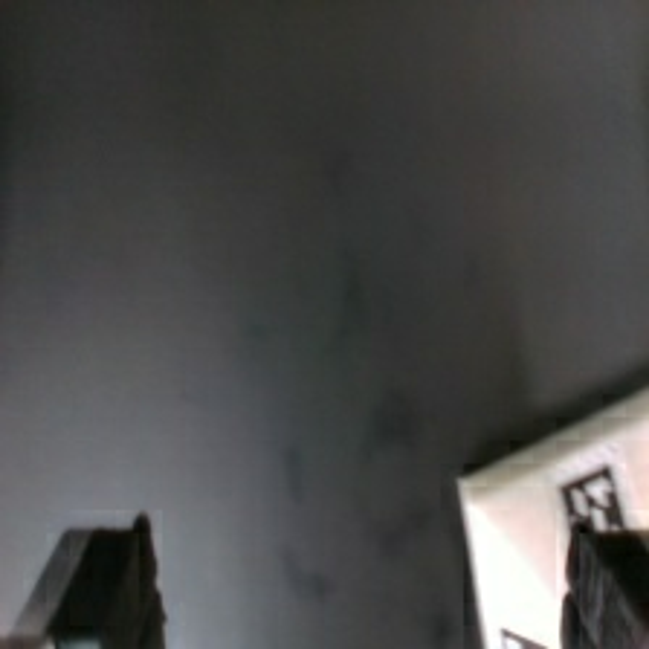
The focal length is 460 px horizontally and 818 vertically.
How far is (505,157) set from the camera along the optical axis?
167 millimetres

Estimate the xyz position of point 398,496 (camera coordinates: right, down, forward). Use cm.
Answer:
(2.9, 4.2, 19.0)

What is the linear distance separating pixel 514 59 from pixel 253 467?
0.131m

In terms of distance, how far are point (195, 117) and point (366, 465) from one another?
0.100 m

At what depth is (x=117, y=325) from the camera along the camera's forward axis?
0.176m

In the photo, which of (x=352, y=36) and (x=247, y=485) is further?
(x=247, y=485)

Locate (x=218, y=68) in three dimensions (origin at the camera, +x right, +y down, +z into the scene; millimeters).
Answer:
(-39, -49, 161)

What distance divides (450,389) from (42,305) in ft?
0.520

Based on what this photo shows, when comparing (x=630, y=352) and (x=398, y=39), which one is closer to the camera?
(x=398, y=39)

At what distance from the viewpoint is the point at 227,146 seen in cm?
16.5

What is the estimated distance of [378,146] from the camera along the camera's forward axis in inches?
6.52

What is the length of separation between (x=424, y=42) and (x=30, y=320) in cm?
15.8

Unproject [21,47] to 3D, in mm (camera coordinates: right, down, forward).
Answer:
(-107, -53, 158)

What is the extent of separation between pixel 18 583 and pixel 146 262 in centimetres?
10.2

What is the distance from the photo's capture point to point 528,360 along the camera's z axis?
7.10 inches

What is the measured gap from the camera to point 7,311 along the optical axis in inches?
6.87

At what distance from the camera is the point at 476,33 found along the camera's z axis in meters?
0.159

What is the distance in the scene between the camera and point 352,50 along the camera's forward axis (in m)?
0.160

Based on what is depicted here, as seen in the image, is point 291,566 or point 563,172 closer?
point 563,172

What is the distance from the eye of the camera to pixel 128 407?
18.2cm

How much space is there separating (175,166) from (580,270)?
15.3 centimetres
